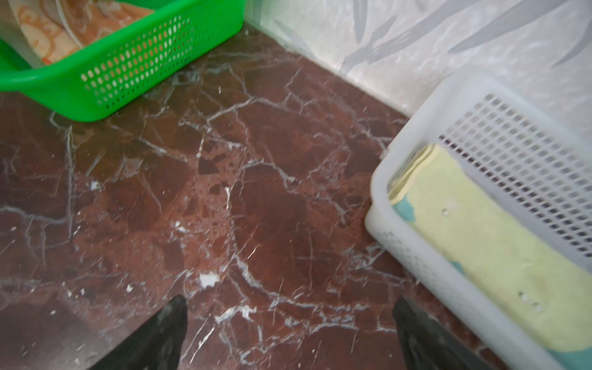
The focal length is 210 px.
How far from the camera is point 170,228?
0.243m

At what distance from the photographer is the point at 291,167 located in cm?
29.6

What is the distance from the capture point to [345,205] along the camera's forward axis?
286 millimetres

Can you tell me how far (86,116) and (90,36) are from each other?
132 mm

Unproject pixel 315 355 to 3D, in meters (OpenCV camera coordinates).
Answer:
(0.029, 0.166, 0.218)

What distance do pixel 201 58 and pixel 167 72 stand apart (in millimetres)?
67

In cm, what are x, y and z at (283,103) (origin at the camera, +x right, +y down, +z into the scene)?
(-0.8, -12.5, 33.6)

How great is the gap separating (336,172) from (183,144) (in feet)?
0.707

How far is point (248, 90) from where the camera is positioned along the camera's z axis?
0.335 meters

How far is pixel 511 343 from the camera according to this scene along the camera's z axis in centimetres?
15.4

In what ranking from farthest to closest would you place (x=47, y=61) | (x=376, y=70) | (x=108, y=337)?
(x=376, y=70), (x=47, y=61), (x=108, y=337)

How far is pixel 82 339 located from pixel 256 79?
1.196 ft

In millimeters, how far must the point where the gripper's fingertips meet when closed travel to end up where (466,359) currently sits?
63

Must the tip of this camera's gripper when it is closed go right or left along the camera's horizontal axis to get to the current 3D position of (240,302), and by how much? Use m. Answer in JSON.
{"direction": "left", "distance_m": 0.050}

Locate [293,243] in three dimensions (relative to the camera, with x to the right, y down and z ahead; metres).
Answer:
(0.006, 0.066, 0.257)

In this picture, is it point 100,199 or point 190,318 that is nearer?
point 190,318

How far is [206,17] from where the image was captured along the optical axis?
29.0cm

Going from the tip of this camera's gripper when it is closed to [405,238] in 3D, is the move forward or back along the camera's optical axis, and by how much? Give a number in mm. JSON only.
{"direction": "forward", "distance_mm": 73}

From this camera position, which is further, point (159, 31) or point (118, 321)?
point (159, 31)

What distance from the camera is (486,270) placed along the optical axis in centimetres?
23.7

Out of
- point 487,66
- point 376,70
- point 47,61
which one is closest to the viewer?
point 47,61

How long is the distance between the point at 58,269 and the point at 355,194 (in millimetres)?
346

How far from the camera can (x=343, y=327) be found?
0.231 metres

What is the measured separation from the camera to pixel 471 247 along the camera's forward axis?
0.246 meters

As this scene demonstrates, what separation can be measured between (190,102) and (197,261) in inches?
8.48

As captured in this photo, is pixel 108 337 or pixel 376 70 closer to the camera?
pixel 108 337

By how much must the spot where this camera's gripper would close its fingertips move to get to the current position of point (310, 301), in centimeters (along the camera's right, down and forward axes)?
(2.7, 7.2, 14.2)
